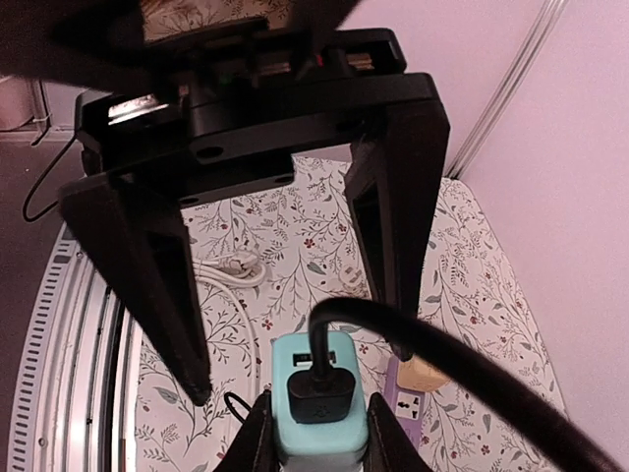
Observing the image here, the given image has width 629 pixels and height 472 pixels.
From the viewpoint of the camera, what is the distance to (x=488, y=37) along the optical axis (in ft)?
1.837

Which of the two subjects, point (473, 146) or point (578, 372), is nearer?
point (578, 372)

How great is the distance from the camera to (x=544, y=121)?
22.23 inches

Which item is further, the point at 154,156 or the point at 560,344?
the point at 560,344

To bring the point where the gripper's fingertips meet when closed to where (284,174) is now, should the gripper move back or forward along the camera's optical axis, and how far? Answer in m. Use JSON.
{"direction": "forward", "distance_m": 0.029}

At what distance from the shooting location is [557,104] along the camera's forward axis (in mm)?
527

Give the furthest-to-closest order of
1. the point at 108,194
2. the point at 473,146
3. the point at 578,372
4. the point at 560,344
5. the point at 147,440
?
the point at 473,146
the point at 560,344
the point at 578,372
the point at 147,440
the point at 108,194

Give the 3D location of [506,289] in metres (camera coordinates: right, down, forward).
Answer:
(0.393, 0.114, 0.608)

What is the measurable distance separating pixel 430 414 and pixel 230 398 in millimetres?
276

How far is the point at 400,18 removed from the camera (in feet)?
1.713

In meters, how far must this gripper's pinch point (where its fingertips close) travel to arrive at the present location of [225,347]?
0.348

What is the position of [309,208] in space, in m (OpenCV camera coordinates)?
(-0.012, -0.045, 0.606)

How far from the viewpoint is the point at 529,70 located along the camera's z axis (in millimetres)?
588

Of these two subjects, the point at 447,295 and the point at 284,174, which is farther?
the point at 447,295

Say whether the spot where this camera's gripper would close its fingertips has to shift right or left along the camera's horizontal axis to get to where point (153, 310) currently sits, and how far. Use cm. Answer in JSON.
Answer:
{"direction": "left", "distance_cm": 4.6}

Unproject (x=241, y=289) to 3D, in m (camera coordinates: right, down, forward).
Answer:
(-0.107, 0.079, 0.468)

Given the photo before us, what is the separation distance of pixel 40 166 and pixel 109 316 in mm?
375

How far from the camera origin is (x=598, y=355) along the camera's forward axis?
0.417 meters

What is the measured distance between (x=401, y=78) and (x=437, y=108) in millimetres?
13

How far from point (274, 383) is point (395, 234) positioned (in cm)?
5.4

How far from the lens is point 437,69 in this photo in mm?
617

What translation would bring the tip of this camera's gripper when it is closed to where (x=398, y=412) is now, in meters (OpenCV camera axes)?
(0.103, 0.173, 0.281)

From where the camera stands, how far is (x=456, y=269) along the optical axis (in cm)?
60.7

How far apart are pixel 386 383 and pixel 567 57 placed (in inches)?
27.77

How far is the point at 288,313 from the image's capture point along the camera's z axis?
463 mm

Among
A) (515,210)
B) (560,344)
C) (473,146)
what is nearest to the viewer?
(560,344)

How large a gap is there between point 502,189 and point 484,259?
18.3 cm
